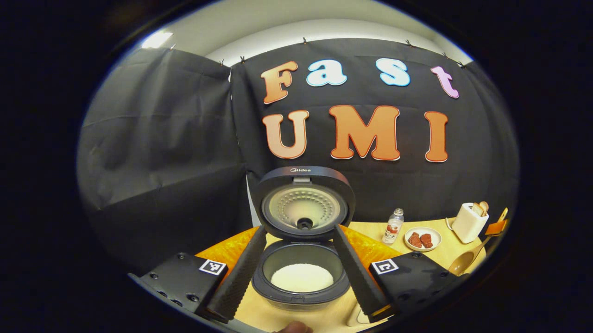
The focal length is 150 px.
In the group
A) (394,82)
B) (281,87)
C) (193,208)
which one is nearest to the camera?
(394,82)

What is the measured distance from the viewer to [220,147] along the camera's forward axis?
35.03 inches

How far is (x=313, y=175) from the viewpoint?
0.266 meters

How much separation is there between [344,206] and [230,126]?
3.377ft

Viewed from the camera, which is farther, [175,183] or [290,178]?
[175,183]

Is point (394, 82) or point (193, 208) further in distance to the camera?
point (193, 208)

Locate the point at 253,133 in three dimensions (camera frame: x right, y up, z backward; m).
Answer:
(-0.320, 0.281, -1.039)

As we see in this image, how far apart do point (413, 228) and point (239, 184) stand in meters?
1.155

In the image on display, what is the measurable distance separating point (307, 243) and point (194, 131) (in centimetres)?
85.6

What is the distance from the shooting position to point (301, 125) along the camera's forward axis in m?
0.824

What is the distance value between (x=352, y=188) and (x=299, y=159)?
1.185ft

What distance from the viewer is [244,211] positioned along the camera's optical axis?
1.095 m

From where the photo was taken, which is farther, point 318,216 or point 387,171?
point 387,171

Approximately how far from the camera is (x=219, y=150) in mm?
882

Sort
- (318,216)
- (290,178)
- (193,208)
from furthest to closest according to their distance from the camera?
(193,208)
(318,216)
(290,178)

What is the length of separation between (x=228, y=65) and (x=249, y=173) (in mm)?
1196

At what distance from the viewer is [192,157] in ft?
2.200

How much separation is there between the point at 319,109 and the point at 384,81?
41.8 centimetres

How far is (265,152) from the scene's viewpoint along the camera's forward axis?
106.0cm

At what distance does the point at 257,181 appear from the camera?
1.129 m

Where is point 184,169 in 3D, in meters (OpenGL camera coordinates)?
(-0.589, -0.016, -0.612)

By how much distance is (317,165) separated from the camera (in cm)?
82.8

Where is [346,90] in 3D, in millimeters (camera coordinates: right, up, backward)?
(264, 462, -659)
